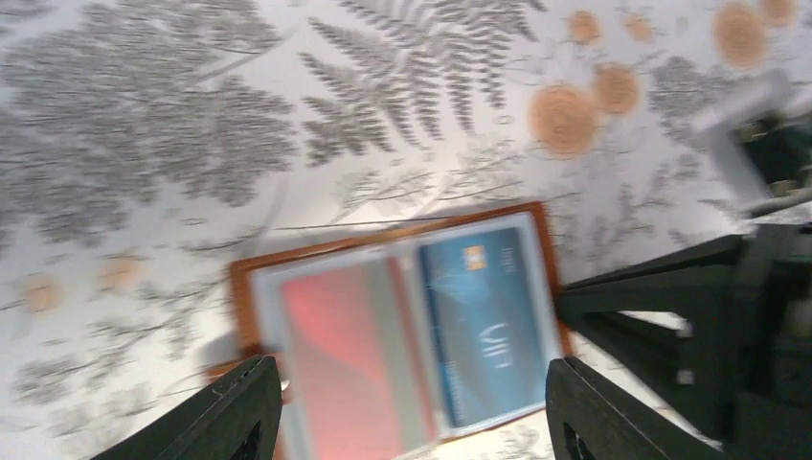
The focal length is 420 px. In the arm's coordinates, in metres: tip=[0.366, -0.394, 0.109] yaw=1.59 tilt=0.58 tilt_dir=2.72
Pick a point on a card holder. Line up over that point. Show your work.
Card holder: pixel (376, 340)
Where the gripper would land: (360, 324)
Gap right in the image ≈ 0.007 m
Gap up in the image ≈ -0.008 m
Image right, in the arm's axes = (cos(yaw), sin(yaw)) = (cos(1.59), sin(1.59)) = (-0.019, 1.000)
Image up, in the arm's axes = (-sin(yaw), cos(yaw)) = (-1.000, -0.019)
Move = gap right × image right + gap up × image up = 0.007 × (-0.019, 1.000) + (-0.008) × (-1.000, -0.019) = (0.008, 0.007) m
Target = tip + move = (0.366, -0.394) + (0.008, 0.007) = (0.374, -0.387) m
Length of the move = √(0.008² + 0.007²) = 0.011 m
Already lined up (within 0.02 m)? 0.011 < 0.02, so yes
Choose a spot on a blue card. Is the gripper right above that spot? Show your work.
Blue card: pixel (491, 364)
Where the gripper would land: (360, 324)
Gap right in the image ≈ 0.062 m
Gap up in the image ≈ -0.022 m
Image right, in the arm's axes = (cos(yaw), sin(yaw)) = (cos(1.59), sin(1.59)) = (-0.019, 1.000)
Image up, in the arm's axes = (-sin(yaw), cos(yaw)) = (-1.000, -0.019)
Move = gap right × image right + gap up × image up = 0.062 × (-0.019, 1.000) + (-0.022) × (-1.000, -0.019) = (0.021, 0.062) m
Target = tip + move = (0.366, -0.394) + (0.021, 0.062) = (0.387, -0.332) m
Length of the move = √(0.021² + 0.062²) = 0.065 m
Lined up (within 0.02 m)? 0.065 ≥ 0.02, so no
